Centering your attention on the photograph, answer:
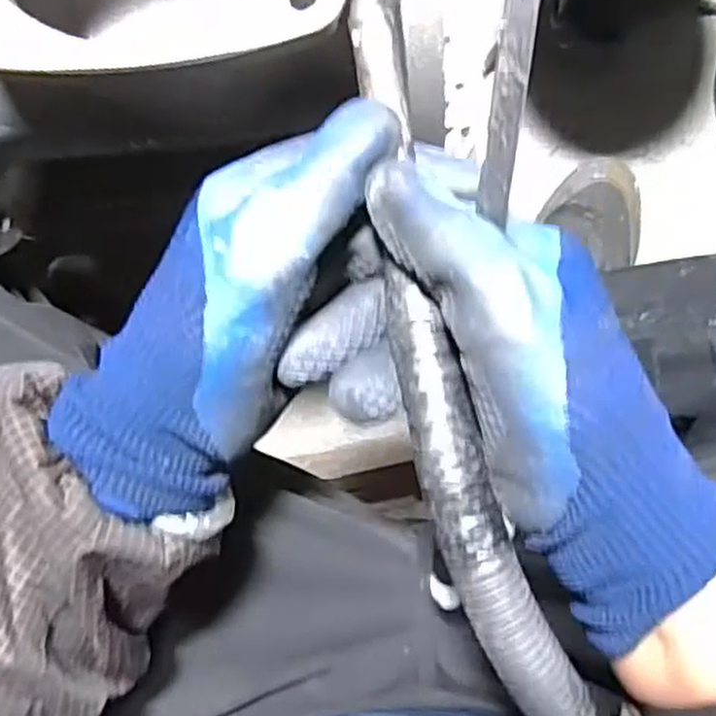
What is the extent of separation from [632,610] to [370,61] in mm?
203

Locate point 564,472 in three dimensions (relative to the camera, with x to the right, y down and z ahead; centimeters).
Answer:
(5.9, 3.2, 22.0)

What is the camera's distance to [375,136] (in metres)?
0.249

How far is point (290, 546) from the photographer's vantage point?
1.152ft

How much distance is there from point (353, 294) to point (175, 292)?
0.062 meters

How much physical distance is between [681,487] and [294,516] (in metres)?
0.183

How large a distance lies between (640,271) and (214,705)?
37.8 cm

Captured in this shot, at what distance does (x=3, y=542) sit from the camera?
248 mm

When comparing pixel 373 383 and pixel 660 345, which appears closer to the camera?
pixel 373 383

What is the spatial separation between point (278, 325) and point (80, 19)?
0.944 ft

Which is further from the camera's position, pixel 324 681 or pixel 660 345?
pixel 660 345

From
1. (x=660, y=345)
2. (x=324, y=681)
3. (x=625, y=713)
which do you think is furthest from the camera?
(x=660, y=345)

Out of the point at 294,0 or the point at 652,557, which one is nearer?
the point at 652,557

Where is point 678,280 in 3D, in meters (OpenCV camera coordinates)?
(0.213, -0.052, 0.506)

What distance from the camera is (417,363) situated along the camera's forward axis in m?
0.244

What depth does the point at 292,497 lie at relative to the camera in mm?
355

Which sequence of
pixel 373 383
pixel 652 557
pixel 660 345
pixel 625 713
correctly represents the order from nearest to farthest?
pixel 652 557 → pixel 373 383 → pixel 625 713 → pixel 660 345

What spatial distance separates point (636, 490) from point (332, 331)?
10.8cm

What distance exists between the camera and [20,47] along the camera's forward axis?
0.906 feet

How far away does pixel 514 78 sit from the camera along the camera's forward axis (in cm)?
23.3

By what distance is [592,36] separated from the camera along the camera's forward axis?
0.583 meters

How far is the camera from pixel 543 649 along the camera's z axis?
0.244 metres

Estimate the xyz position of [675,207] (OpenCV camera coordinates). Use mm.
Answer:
(289, -138, 690)
